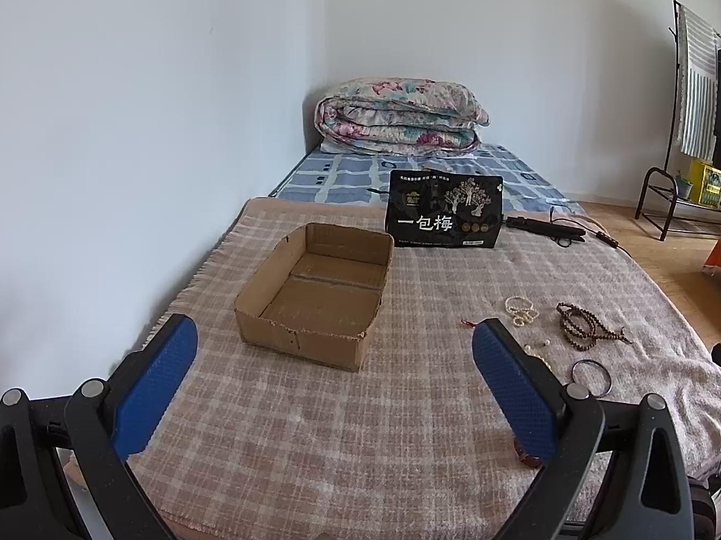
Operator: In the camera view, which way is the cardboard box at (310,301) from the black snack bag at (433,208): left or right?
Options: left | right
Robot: left
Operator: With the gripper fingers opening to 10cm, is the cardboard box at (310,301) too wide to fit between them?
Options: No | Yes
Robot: Yes
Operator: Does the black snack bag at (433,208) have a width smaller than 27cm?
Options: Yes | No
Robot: Yes
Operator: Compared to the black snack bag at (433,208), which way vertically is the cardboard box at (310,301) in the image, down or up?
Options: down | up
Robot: down
